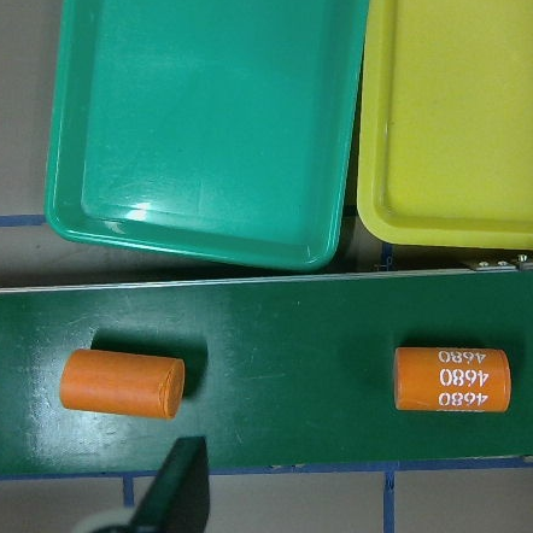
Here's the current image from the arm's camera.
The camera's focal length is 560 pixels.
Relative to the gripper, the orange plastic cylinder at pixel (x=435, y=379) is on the right.
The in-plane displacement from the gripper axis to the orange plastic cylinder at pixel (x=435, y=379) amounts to 0.063m to the right and 0.070m down.
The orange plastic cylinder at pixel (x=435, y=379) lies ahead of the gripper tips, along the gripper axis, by 0.248m.
